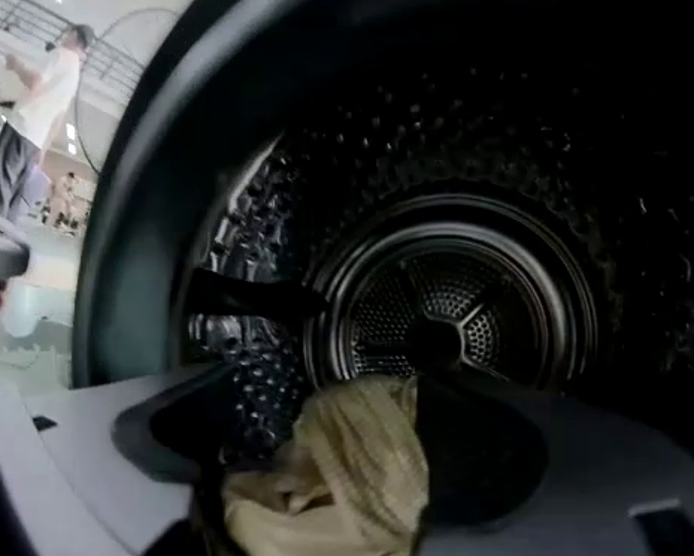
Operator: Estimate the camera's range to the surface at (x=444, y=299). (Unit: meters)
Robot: roughly 0.439 meters
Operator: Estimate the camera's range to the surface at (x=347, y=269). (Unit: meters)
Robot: roughly 0.492 meters
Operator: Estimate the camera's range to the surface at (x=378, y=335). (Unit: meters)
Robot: roughly 0.484 meters
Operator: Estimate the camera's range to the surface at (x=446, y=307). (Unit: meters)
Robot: roughly 0.435 meters
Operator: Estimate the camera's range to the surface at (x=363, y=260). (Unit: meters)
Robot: roughly 0.484 meters
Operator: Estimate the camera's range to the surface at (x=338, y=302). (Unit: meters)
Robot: roughly 0.500 meters
